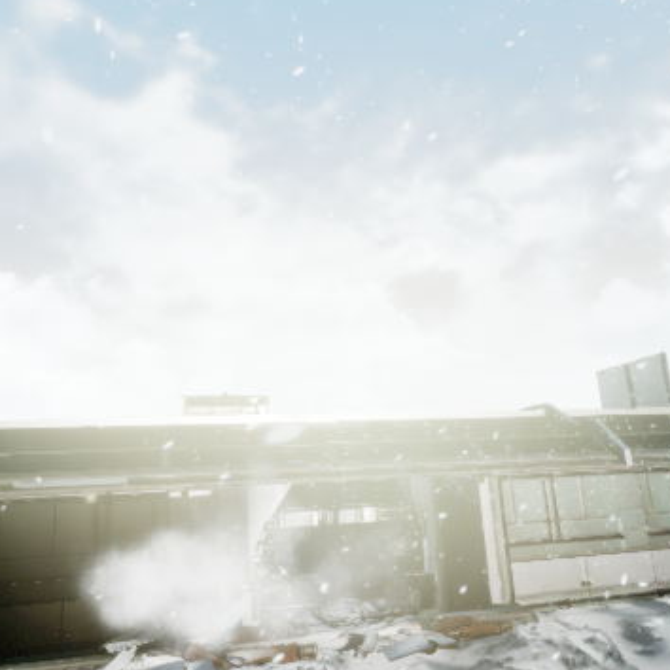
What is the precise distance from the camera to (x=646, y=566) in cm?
1397

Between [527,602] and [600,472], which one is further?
[600,472]

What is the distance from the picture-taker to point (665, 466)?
1483cm

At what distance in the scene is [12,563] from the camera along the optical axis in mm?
10326

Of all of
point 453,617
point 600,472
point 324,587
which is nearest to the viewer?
point 453,617

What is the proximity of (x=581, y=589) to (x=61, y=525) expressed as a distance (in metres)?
10.9

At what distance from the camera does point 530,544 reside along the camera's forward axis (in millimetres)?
13301

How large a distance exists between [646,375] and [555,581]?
13.2m

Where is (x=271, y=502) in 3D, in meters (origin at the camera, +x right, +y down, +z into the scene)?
(-1.24, 3.30, 11.42)

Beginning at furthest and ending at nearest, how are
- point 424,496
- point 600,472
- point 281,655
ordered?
1. point 600,472
2. point 424,496
3. point 281,655

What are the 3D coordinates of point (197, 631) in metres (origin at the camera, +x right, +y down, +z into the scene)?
(-2.61, 5.68, 11.09)

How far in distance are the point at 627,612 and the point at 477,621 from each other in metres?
3.49

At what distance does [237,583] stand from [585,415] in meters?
11.9

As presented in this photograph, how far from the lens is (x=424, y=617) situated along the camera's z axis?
1141cm

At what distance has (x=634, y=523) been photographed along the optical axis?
14.2 meters

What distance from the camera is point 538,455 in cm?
1469

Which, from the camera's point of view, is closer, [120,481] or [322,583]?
[120,481]

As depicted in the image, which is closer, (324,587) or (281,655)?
(281,655)

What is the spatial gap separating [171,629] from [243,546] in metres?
2.04

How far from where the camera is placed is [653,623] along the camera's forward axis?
1137 cm

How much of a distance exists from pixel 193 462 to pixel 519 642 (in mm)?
11107

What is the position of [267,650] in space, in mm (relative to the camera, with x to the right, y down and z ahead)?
(-1142, 5332, 9842)

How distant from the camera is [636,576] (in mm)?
13839
